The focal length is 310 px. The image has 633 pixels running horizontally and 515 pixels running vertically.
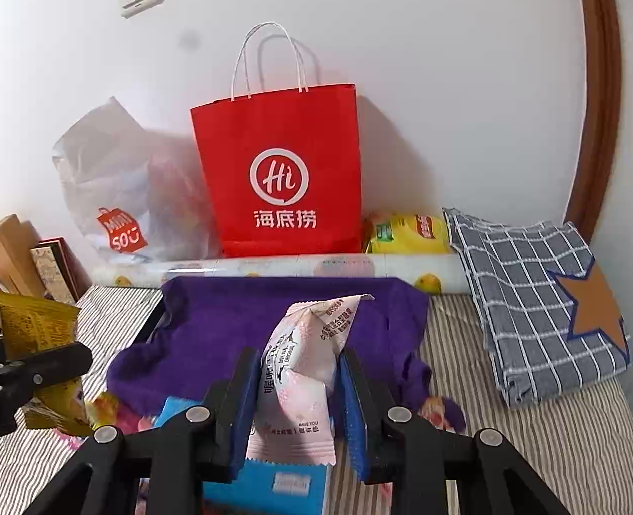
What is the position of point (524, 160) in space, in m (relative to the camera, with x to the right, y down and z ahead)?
(0.378, -0.181, 0.447)

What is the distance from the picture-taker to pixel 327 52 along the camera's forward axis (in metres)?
0.396

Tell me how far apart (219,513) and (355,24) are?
61.2 centimetres

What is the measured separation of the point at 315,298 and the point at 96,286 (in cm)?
43.7

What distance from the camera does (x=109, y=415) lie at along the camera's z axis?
23.5 centimetres

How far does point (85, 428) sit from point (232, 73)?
0.496m

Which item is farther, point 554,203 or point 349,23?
point 554,203

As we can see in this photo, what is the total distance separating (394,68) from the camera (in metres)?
0.400

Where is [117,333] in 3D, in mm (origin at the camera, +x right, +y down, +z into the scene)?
(-302, 112, 388)

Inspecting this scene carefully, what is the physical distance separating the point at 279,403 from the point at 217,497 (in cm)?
15.0

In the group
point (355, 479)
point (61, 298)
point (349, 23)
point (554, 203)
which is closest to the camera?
point (355, 479)

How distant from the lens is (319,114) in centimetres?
35.7

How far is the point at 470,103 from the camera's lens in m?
0.412

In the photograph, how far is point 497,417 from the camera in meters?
0.250

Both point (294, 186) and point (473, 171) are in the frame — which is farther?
point (473, 171)

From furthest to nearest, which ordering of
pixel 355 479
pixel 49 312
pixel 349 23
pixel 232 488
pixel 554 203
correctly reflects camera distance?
pixel 554 203 > pixel 349 23 > pixel 355 479 > pixel 232 488 > pixel 49 312

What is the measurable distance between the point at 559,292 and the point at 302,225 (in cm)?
40.1

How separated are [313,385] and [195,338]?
1.069 ft

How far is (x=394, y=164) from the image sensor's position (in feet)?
1.618

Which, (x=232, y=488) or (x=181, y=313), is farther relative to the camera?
(x=181, y=313)

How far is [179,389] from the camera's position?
301 millimetres

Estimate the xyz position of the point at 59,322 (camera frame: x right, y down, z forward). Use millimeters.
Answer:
(-149, 35, 130)

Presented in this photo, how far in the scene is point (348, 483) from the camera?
8.52 inches
